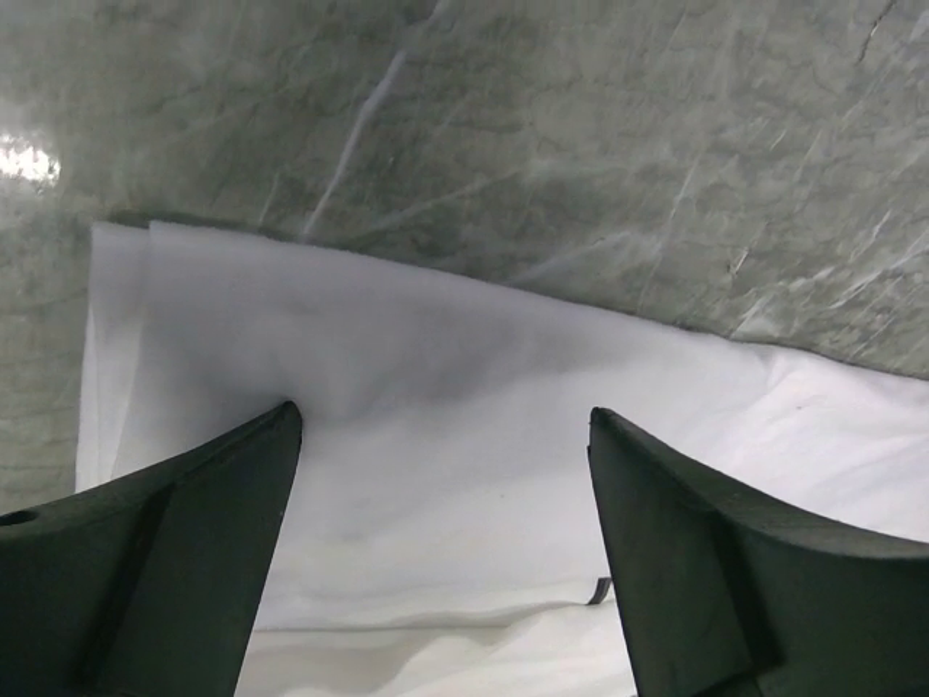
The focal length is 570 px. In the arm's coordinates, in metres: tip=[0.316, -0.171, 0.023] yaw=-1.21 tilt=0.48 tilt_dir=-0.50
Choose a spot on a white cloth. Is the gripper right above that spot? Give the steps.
White cloth: at (446, 391)
Where the gripper would land: (425, 393)
Gap right in the image ≈ 0.006 m
Gap up in the image ≈ 0.000 m
Image right, in the arm's axes = (cos(yaw), sin(yaw)) = (cos(-1.21), sin(-1.21)) = (0.353, -0.936)
Image up, in the arm's axes = (-sin(yaw), cos(yaw)) = (0.936, 0.353)
Move = gap right × image right + gap up × image up = 0.006 × (0.353, -0.936) + 0.000 × (0.936, 0.353) = (0.002, -0.006) m
Goal = tip + move = (0.316, -0.171) + (0.002, -0.006) = (0.318, -0.177) m
Length of the move = √(0.002² + (-0.006)²) = 0.006 m
Lined up (within 0.02 m)? 0.006 < 0.02, so yes
